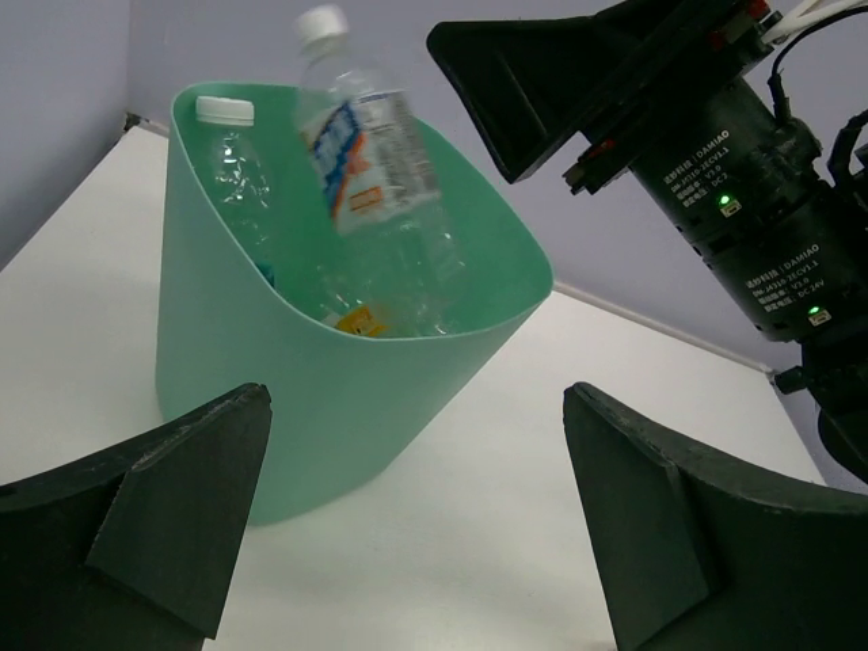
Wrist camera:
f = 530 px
the bin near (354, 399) lateral side vs the fingertips = Left.
fingers to the bin forward along the tool axis = 6.3 cm.
